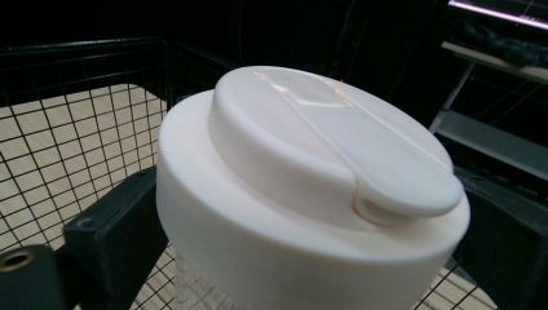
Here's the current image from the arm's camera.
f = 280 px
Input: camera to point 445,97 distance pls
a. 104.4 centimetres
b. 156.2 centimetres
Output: b.
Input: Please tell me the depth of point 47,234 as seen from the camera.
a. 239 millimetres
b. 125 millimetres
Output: a.
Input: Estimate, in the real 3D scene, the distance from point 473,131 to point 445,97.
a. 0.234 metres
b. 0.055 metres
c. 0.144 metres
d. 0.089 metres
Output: a.
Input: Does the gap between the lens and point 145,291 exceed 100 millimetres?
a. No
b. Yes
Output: b.
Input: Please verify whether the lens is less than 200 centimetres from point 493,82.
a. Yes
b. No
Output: a.
